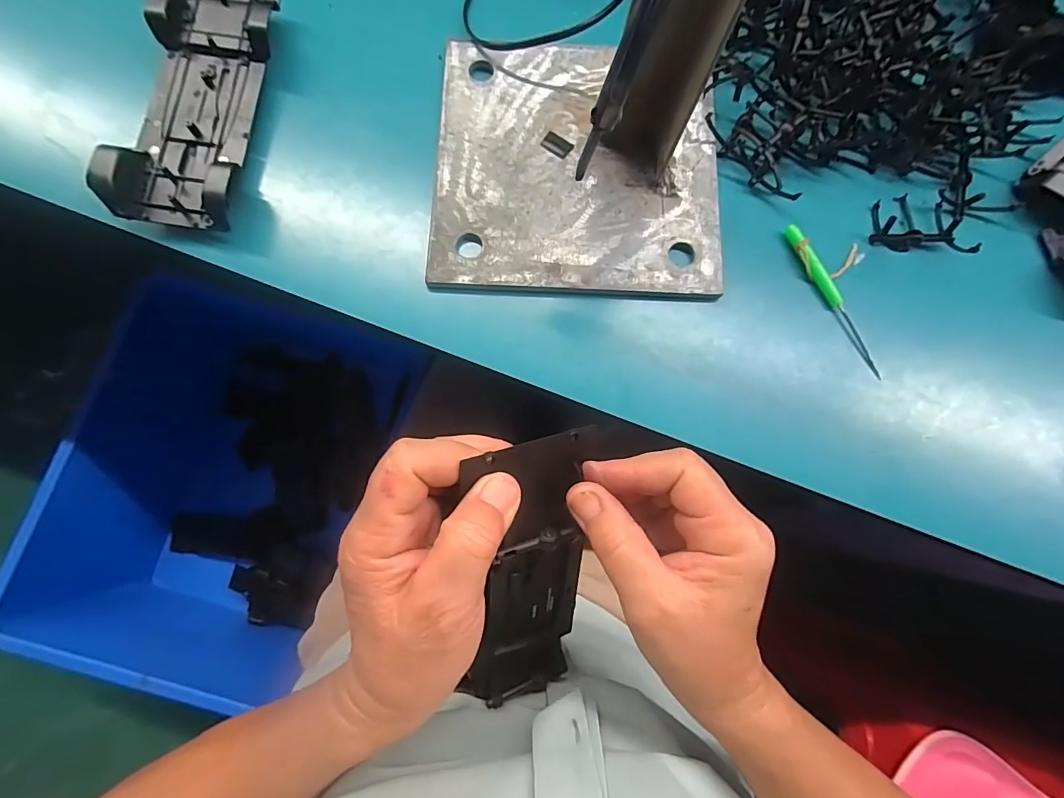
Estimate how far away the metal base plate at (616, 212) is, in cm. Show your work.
Opposite edges: (436, 168), (716, 168)
Physical size ≈ 19.4 cm
Size in pixels = 716 - 436 = 280 px
Focal length ≈ 460 px
Distance = focal length · physical size / size in pixels = 460 · 19.4 / 280 = 31.9 cm
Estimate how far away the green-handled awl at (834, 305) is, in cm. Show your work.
Opposite edges: (786, 227), (880, 376)
Physical size ≈ 11.8 cm
Size in pixels = √((880 - 786)² + (376 - 227)²) = 176 px
Distance = focal length · physical size / size in pixels = 460 · 11.8 / 176 = 30.8 cm
